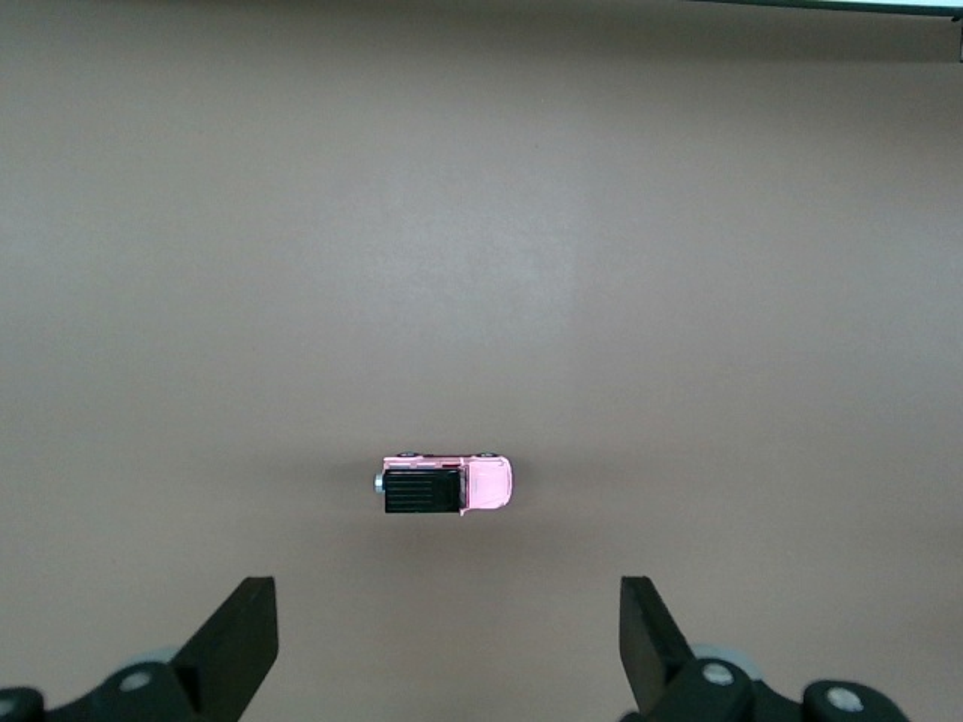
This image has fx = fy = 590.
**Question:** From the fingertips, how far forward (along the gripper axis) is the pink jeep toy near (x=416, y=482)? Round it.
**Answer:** 37 cm

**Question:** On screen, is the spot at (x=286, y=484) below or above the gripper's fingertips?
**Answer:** above

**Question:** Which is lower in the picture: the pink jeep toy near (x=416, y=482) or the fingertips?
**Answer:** the fingertips

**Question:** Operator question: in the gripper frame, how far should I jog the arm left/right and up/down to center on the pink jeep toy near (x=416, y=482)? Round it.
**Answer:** 6 cm left, 8 cm down

